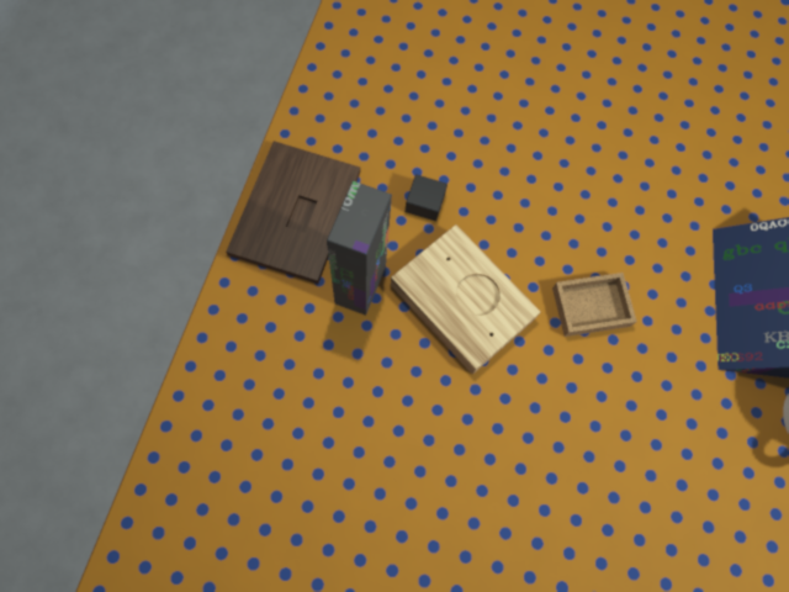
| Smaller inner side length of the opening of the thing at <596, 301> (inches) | 1.7 |
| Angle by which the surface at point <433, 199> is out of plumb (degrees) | 89 |
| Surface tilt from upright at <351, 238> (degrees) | 90 |
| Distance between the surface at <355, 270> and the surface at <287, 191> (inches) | 7.3 |
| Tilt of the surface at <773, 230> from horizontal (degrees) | 40 |
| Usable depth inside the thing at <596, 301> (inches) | 0.5 |
